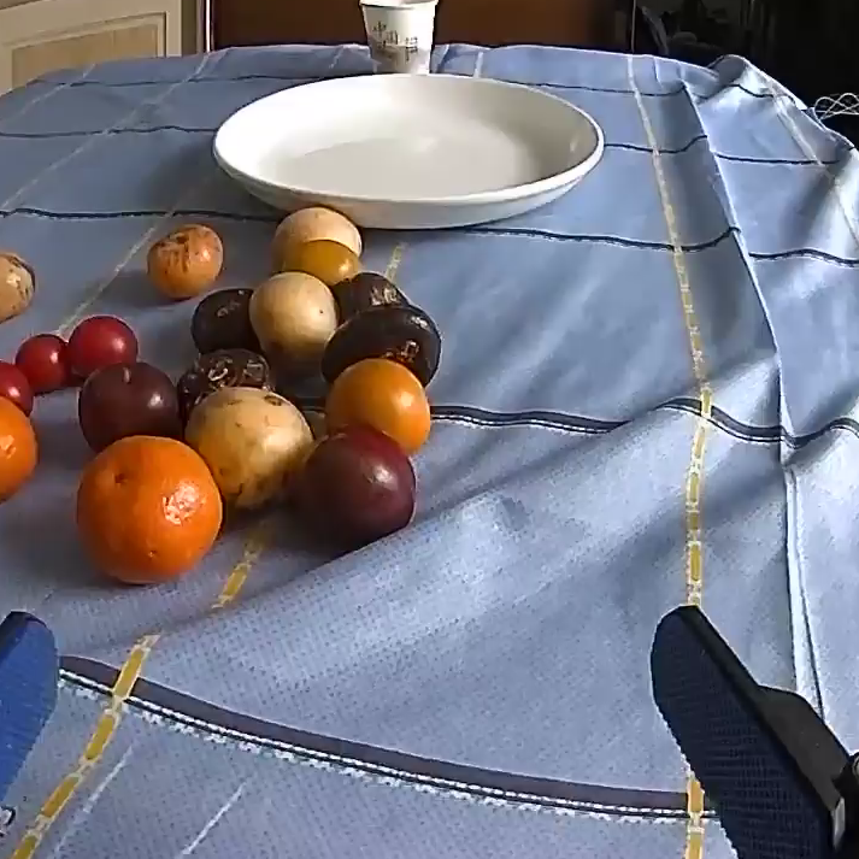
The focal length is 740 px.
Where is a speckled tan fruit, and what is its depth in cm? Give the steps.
Pixel: (302, 225)
Edge pixels: (273, 243), (356, 227)
Apparent size = sqrt((356 - 273)^2 + (243 - 227)^2) = 85 px
Real size ≈ 4.4 cm
Distance = focal length * real size / apparent size = 740 * 4.4 / 85 = 38.3 cm
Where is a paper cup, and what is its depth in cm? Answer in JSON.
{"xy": [396, 18], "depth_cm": 62.0}
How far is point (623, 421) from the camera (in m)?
0.293
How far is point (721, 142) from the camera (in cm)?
53.1
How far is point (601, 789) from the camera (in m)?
0.172
